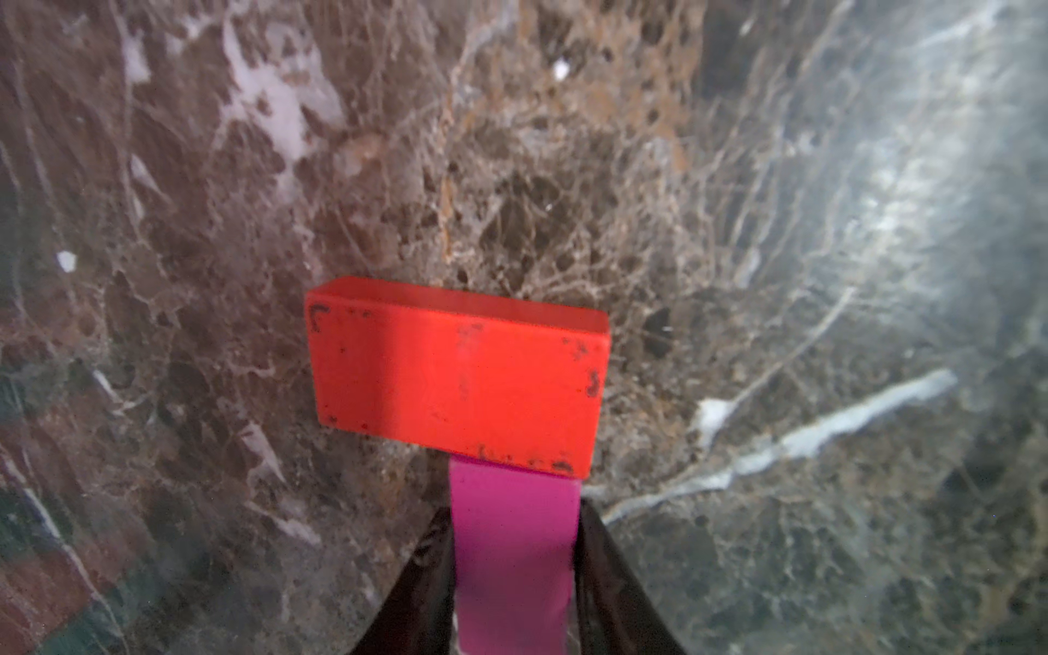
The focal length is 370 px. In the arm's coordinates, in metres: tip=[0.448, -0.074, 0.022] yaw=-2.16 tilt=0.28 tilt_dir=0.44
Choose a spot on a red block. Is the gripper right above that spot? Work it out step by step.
Red block: pixel (459, 374)
Where the gripper would land: (515, 525)
Offset right in the picture: about -0.009 m
Offset up in the picture: about 0.046 m
Picture right, in the arm's axes = (cos(yaw), sin(yaw)) = (cos(-2.16), sin(-2.16)) = (-0.556, -0.831)
Picture up, in the arm's axes = (-sin(yaw), cos(yaw)) = (0.831, -0.556)
Move = offset right * picture right + offset up * picture up = -0.009 * (-0.556, -0.831) + 0.046 * (0.831, -0.556) = (0.043, -0.018) m
Target = tip + move = (0.448, -0.074) + (0.043, -0.018) = (0.491, -0.092) m
Distance to move = sqrt(0.043^2 + (-0.018)^2) = 0.047 m
Lined up (within 0.02 m)? 0.047 >= 0.02, so no
